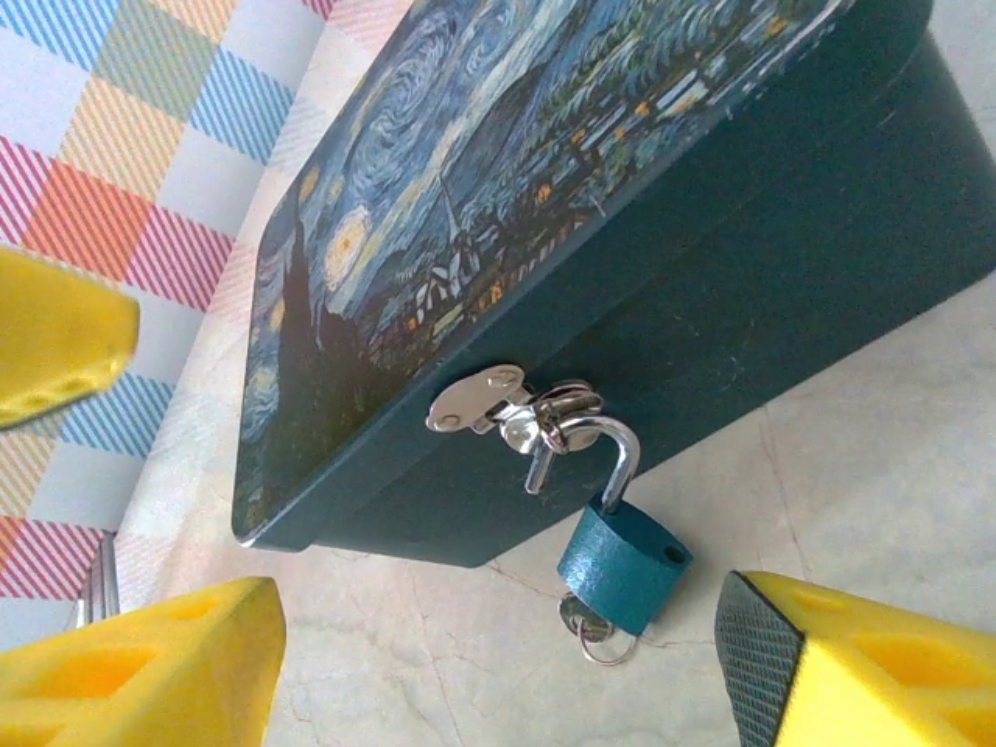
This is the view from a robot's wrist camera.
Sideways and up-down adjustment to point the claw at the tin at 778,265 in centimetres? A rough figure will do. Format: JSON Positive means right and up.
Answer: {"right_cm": 5, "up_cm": 4}
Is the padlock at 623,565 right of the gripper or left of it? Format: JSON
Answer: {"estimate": "right"}
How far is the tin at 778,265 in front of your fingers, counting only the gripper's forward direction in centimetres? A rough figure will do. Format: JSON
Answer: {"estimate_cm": 3}
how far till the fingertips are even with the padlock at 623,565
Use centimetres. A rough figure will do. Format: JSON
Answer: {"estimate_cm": 3}
